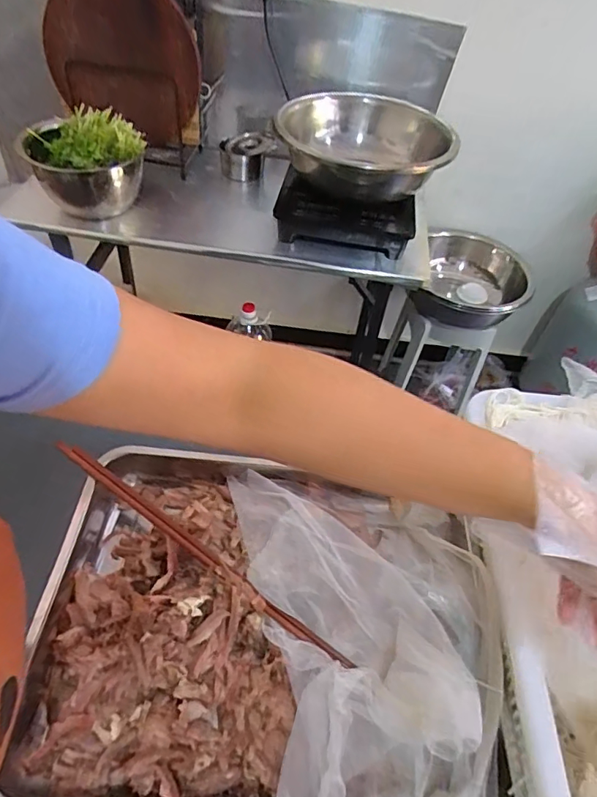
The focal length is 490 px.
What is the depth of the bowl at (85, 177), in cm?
110.8
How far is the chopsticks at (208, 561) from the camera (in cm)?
51.2
